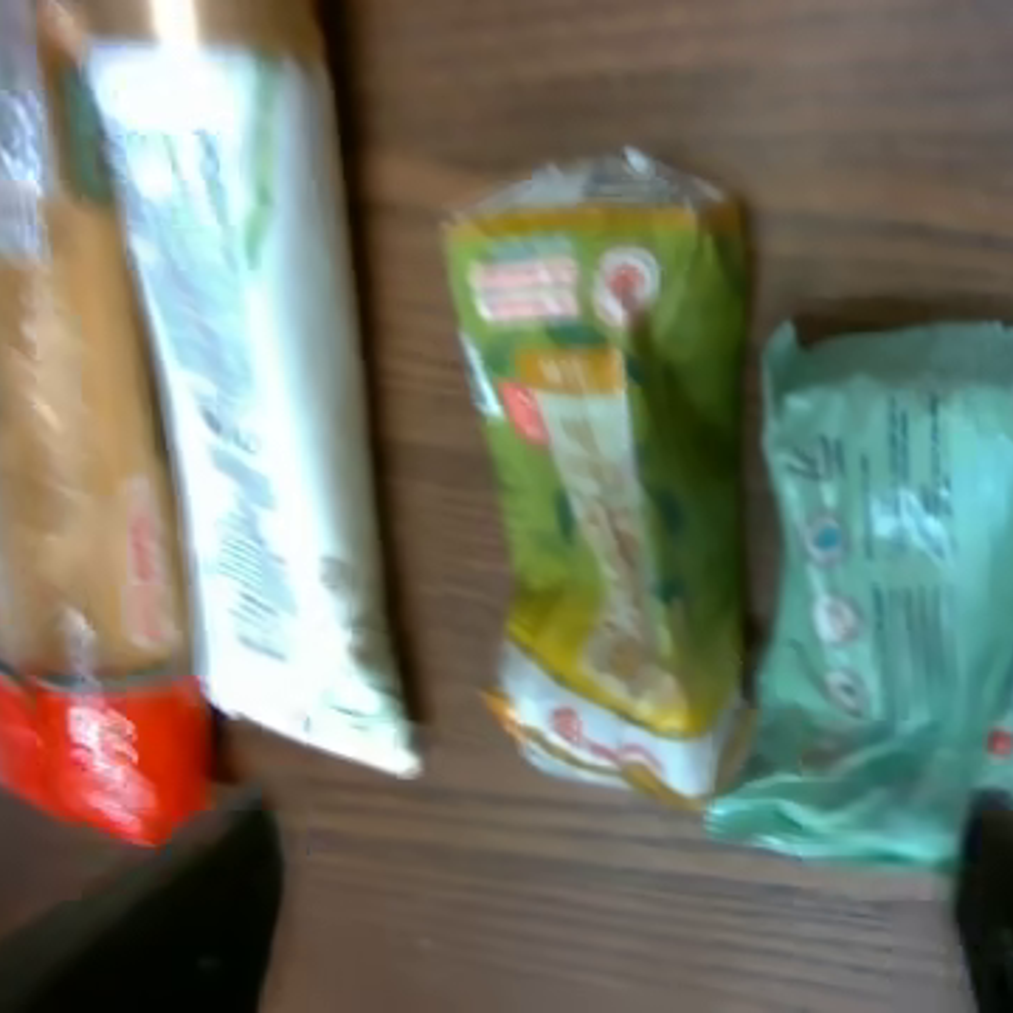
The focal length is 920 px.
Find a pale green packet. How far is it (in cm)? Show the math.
Pixel: (963, 434)
Edges: (913, 862), (980, 326)
Size in the image = sqrt((980 - 913)**2 + (862 - 326)**2) = 540 px
Actual size ~ 11.4 cm
Depth = focal length * actual size / size in the image = 920 * 11.4 / 540 = 19.4 cm
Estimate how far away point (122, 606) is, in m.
0.255
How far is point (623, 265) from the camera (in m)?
0.167
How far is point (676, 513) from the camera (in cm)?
18.2
